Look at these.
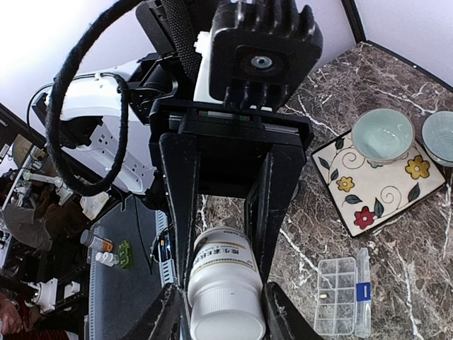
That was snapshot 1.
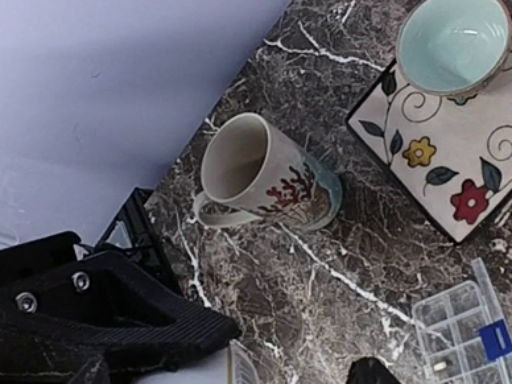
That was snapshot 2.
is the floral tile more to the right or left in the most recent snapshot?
Right.

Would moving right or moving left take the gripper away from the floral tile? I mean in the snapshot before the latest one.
Left.

